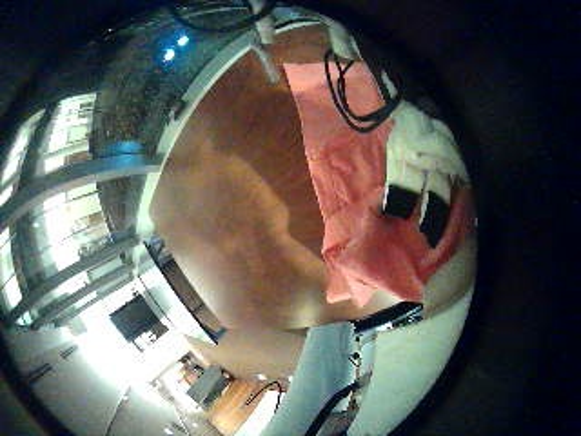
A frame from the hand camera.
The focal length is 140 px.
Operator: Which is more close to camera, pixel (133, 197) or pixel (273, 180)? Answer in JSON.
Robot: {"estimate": "pixel (273, 180)"}
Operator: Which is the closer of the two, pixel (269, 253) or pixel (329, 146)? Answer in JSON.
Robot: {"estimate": "pixel (329, 146)"}
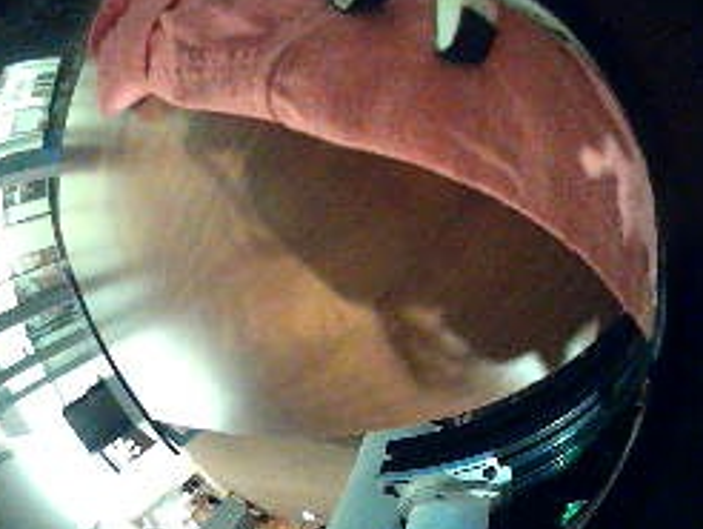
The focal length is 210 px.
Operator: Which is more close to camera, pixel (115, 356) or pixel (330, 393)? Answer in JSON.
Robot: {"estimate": "pixel (330, 393)"}
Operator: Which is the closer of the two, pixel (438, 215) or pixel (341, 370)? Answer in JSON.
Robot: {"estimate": "pixel (438, 215)"}
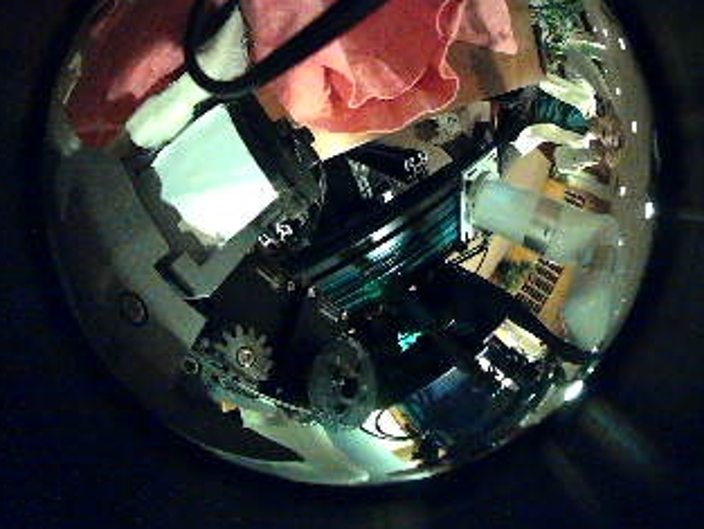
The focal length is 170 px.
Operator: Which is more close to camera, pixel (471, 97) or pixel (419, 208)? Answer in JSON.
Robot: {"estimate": "pixel (471, 97)"}
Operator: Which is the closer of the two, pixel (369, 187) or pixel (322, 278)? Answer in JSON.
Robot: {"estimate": "pixel (322, 278)"}
